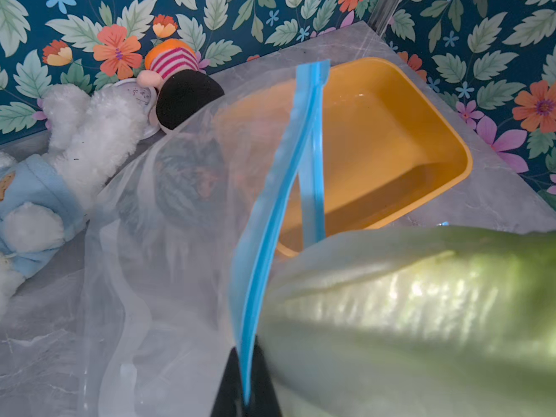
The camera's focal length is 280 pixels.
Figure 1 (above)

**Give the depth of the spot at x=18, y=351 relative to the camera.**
The camera is separated from the spot at x=18, y=351 by 0.297 meters.

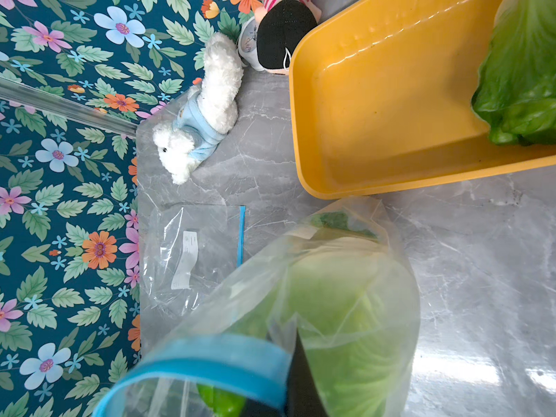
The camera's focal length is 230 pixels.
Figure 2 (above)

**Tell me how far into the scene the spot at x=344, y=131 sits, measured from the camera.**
The estimated depth of the spot at x=344, y=131 from the camera is 0.384 meters.

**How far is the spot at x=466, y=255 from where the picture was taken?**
The camera sees the spot at x=466, y=255 at a depth of 0.295 meters.

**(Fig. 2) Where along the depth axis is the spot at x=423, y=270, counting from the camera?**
Measured from the camera, the spot at x=423, y=270 is 0.320 meters away.

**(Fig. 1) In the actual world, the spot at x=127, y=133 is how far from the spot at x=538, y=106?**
The straight-line distance between the spot at x=127, y=133 and the spot at x=538, y=106 is 0.695 meters.

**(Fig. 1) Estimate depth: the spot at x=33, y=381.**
The spot at x=33, y=381 has a depth from the camera of 0.290 meters.

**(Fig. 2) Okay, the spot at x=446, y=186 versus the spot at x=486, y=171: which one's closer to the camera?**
Of the spot at x=446, y=186 and the spot at x=486, y=171, the lower depth value goes to the spot at x=486, y=171.

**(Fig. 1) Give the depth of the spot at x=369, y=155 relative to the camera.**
The camera sees the spot at x=369, y=155 at a depth of 0.501 meters.

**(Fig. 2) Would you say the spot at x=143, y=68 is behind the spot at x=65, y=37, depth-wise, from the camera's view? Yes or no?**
yes

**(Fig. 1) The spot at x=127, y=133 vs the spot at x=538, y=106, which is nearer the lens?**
Between the spot at x=538, y=106 and the spot at x=127, y=133, the nearer to the camera turns out to be the spot at x=127, y=133.

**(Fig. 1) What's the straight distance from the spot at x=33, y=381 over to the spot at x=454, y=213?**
The 3D distance between the spot at x=33, y=381 and the spot at x=454, y=213 comes to 0.624 meters.

